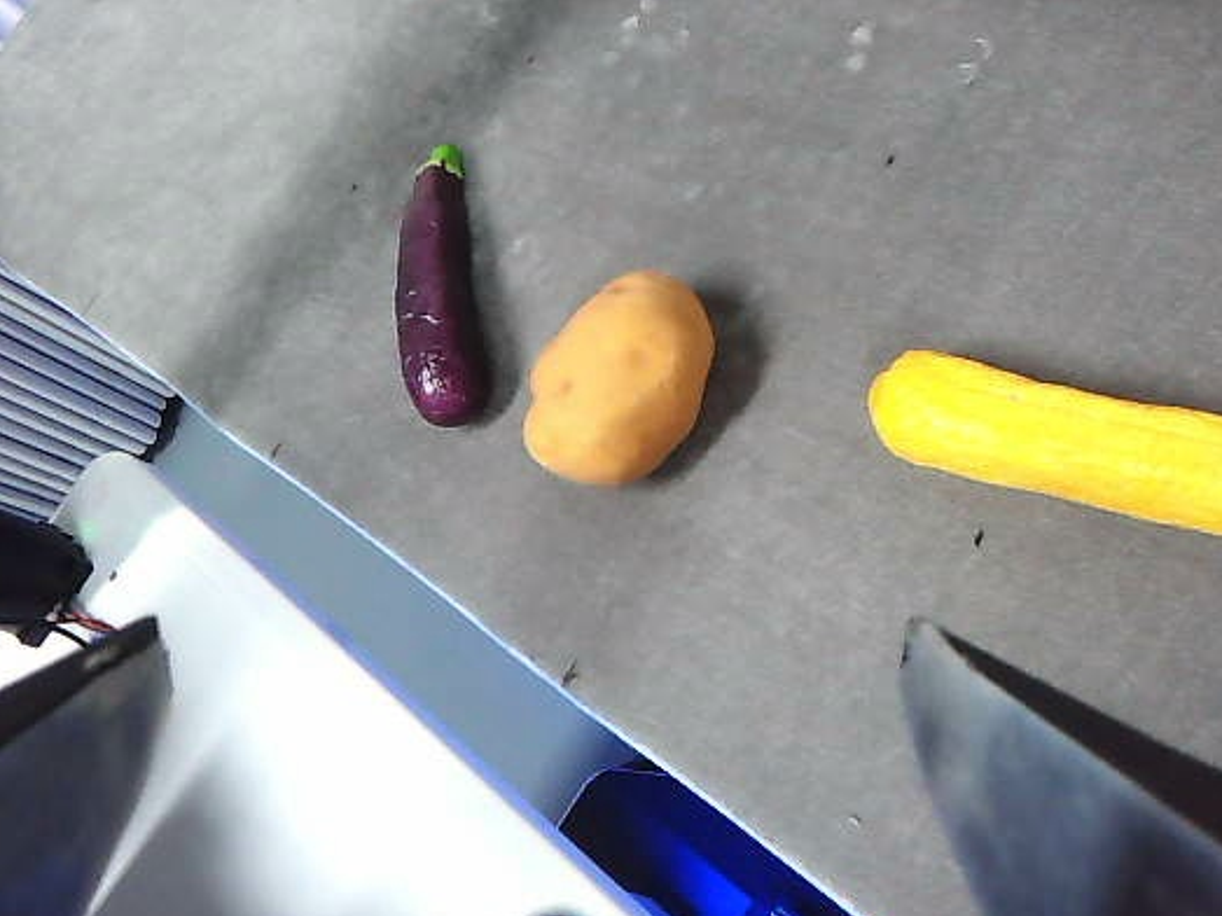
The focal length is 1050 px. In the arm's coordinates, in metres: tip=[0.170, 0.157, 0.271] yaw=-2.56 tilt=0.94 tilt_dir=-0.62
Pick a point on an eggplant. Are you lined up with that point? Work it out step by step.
Eggplant: at (440, 344)
Where the gripper would land if lowered vertically: (890, 864)
Gap right in the image ≈ -0.156 m
Gap up in the image ≈ 0.219 m
Image right, in the arm's axes = (cos(yaw), sin(yaw)) = (cos(-2.56), sin(-2.56)) = (-0.836, -0.549)
Image up, in the arm's axes = (-sin(yaw), cos(yaw)) = (0.549, -0.836)
Move = gap right × image right + gap up × image up = -0.156 × (-0.836, -0.549) + 0.219 × (0.549, -0.836) = (0.251, -0.097) m
Target = tip + move = (0.170, 0.157) + (0.251, -0.097) = (0.421, 0.060) m
Distance to move = √(0.251² + (-0.097)²) = 0.269 m
Lined up (within 0.02 m)? 0.269 ≥ 0.02, so no
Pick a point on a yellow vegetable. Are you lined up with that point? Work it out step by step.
Yellow vegetable: at (1167, 466)
Where the gripper would land if lowered vertically: (890, 864)
Gap right in the image ≈ 0.101 m
Gap up in the image ≈ 0.101 m
Image right, in the arm's axes = (cos(yaw), sin(yaw)) = (cos(-2.56), sin(-2.56)) = (-0.836, -0.549)
Image up, in the arm's axes = (-sin(yaw), cos(yaw)) = (0.549, -0.836)
Move = gap right × image right + gap up × image up = 0.101 × (-0.836, -0.549) + 0.101 × (0.549, -0.836) = (-0.029, -0.140) m
Target = tip + move = (0.170, 0.157) + (-0.029, -0.140) = (0.141, 0.017) m
Distance to move = √((-0.029)² + (-0.140)²) = 0.143 m
Lined up (within 0.02 m)? 0.143 ≥ 0.02, so no
